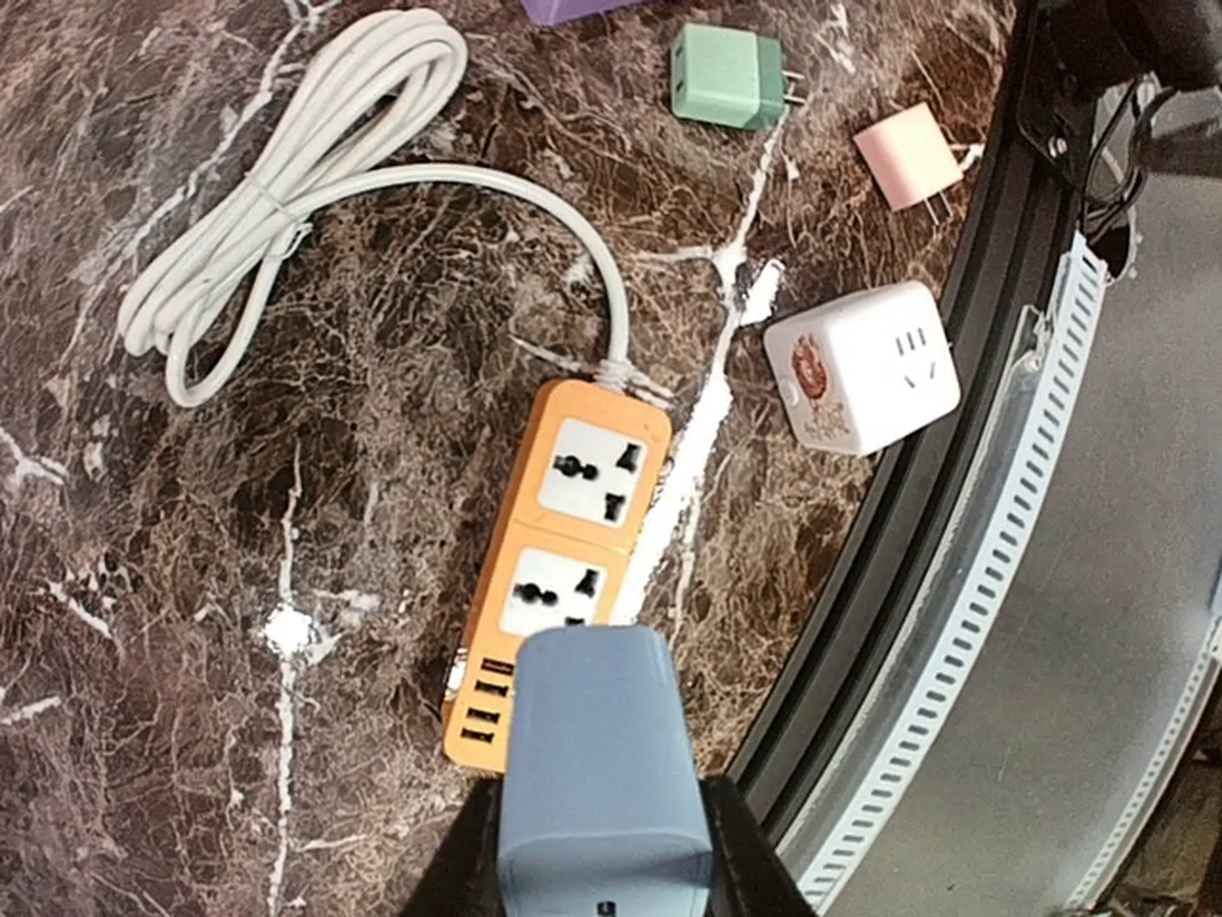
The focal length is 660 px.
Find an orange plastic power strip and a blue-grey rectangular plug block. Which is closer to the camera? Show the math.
Orange plastic power strip: at (596, 444), depth: about 23.9 cm
Blue-grey rectangular plug block: at (604, 826), depth: about 7.3 cm
Comparison: 7.3 < 23.9
Closer: blue-grey rectangular plug block
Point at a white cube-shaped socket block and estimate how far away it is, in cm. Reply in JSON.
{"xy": [863, 367], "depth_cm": 22.9}
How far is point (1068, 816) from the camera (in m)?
0.376
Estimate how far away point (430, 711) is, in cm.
26.7
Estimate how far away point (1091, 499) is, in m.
0.337
